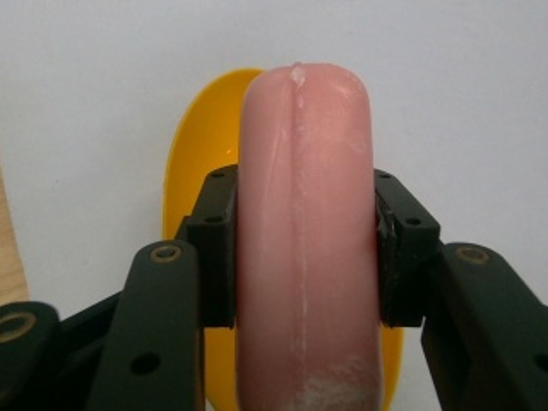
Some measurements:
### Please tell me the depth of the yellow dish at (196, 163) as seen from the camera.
134 millimetres.

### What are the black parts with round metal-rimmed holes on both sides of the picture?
Gripper fingers

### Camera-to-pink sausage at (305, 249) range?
It's about 68 millimetres away.

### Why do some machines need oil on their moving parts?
Oil reduces friction, so the parts move smoothly and wear out more slowly.

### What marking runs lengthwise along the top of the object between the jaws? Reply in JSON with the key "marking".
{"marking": "a thin raised seam line"}

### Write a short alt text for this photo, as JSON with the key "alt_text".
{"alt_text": "A black gripper holds a long, rounded pink object above a yellow oval dish on a white surface."}

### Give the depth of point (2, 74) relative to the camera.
It's about 191 millimetres away.

